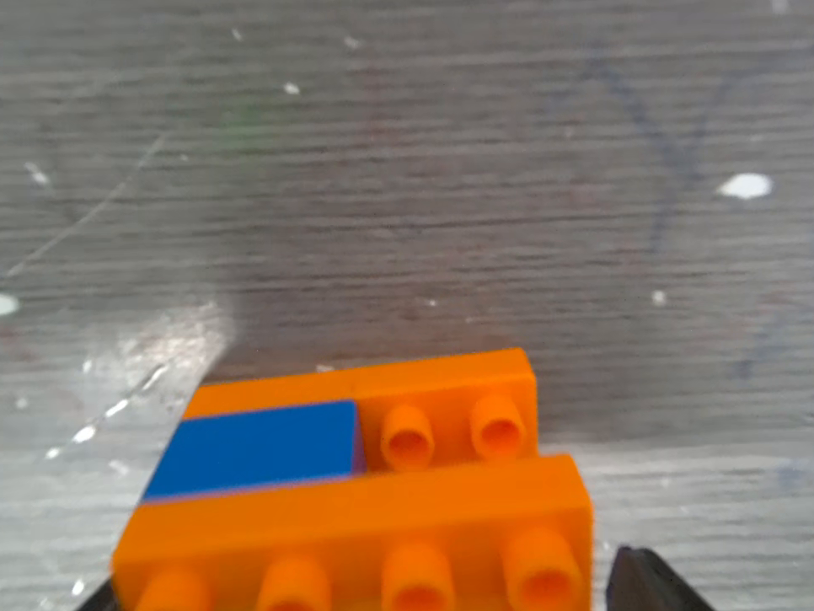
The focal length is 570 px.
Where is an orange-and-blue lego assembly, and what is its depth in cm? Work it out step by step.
Position in the image: (398, 583)
Edges: (113, 578), (592, 521)
Size in the image = √((592 − 113)² + (578 − 521)²) = 482 px
Actual size ≈ 6.2 cm
Distance = focal length × actual size ÷ size in the image = 570 × 6.2 ÷ 482 = 7.3 cm
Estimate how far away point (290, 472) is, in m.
0.083
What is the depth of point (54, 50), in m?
0.087
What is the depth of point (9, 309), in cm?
10.1
